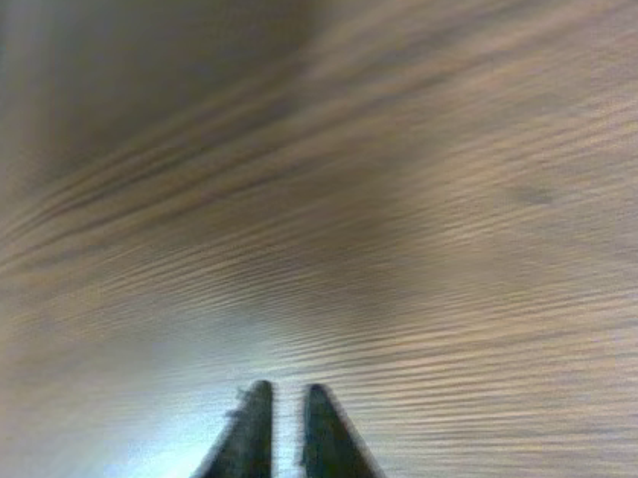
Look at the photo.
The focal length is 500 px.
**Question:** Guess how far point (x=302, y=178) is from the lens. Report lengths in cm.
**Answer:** 16.3

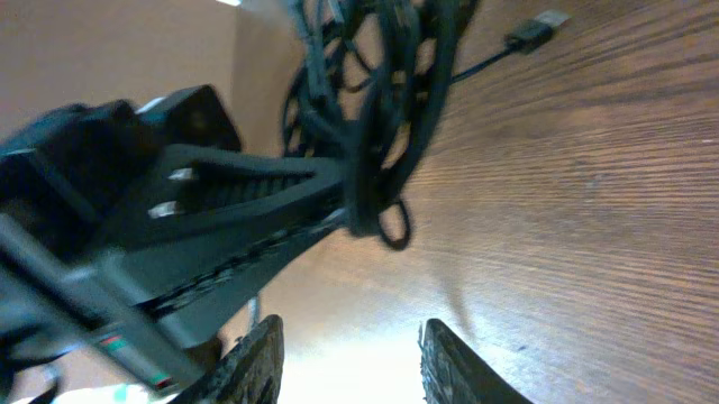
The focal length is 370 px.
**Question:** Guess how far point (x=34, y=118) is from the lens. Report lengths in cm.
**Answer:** 64.1

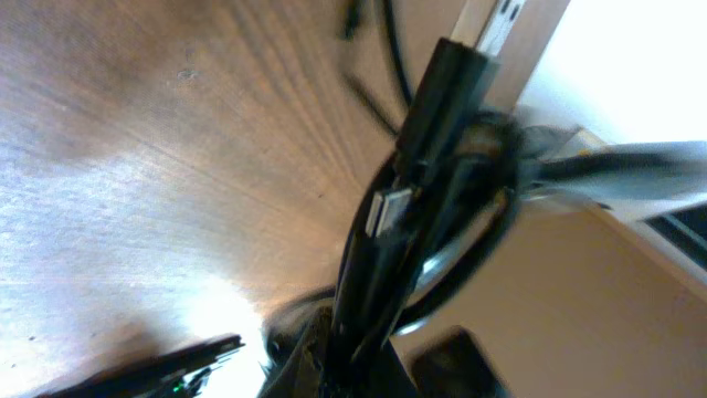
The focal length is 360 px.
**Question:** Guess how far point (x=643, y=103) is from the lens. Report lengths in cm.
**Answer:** 54.9

